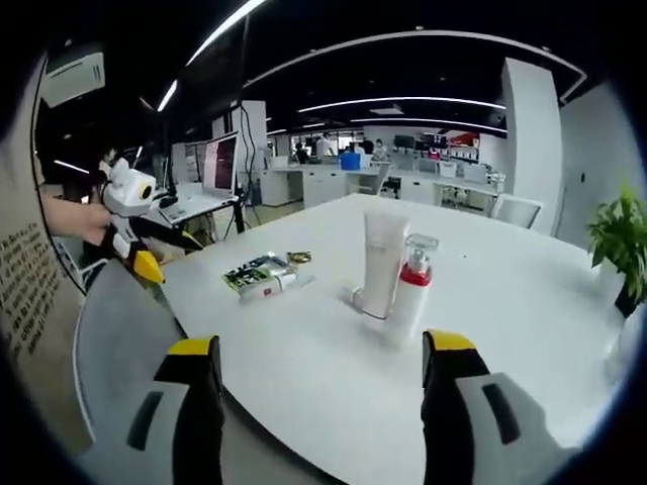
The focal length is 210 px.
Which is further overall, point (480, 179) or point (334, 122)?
point (334, 122)

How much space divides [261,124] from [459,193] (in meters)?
4.82

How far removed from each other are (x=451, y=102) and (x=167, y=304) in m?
5.67

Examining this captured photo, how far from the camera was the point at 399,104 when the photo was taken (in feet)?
15.02

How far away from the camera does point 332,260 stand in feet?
1.79

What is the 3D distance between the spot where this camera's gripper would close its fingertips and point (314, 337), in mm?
207

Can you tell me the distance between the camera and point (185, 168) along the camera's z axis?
4332mm

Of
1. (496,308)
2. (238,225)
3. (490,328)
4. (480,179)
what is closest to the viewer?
(490,328)

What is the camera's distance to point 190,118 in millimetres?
632

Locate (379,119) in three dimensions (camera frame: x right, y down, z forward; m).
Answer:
(1.633, -3.421, 5.061)

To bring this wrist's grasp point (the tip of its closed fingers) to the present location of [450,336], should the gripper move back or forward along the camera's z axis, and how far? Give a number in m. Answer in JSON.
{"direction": "back", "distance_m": 0.042}

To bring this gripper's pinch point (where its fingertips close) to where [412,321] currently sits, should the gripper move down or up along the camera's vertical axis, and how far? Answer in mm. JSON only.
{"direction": "down", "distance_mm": 50}

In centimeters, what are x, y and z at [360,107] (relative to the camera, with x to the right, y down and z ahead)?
(106.1, -362.8, 482.5)

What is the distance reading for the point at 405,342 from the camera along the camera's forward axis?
0.906 ft

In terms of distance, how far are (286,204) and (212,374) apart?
4.18m

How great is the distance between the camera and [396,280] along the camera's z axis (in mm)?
270

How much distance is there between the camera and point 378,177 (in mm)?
2341

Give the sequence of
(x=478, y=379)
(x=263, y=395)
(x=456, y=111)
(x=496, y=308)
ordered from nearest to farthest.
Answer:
1. (x=478, y=379)
2. (x=263, y=395)
3. (x=496, y=308)
4. (x=456, y=111)

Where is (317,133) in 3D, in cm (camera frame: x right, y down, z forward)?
(-7.9, -298.4, 531.0)

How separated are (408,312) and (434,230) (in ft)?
1.87

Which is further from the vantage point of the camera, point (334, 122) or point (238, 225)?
point (334, 122)

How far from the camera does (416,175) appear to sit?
259.3 cm

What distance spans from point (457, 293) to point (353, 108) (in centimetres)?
590.1

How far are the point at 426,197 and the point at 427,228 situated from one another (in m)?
1.76

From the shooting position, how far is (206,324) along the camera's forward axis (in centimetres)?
32.9

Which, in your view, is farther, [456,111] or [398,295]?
[456,111]

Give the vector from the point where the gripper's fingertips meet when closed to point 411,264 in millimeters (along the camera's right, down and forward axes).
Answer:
(97, -30, 108)
